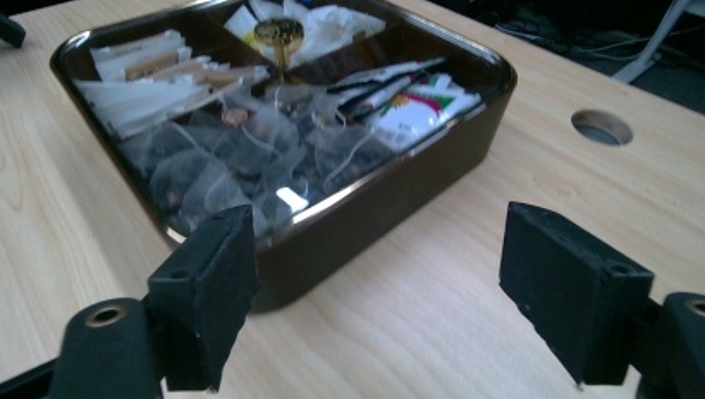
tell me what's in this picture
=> a dark divided box with a clear lid sits on a pale wood-look table, holding mesh bags and small packets, with two black gripper fingers in front.
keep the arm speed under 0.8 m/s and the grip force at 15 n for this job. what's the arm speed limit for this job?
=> 0.8 m/s
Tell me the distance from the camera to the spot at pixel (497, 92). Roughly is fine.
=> About 10in
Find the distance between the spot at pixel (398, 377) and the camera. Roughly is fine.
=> About 7in
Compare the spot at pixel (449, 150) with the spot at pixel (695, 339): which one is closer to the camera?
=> The spot at pixel (695, 339)
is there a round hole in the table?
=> yes, there is
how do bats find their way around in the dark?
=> many bats use echolocation, making sounds and listening for the echoes.
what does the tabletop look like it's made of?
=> it looks like light-coloured wood or a wood-look laminate.
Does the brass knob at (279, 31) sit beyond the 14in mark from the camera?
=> No
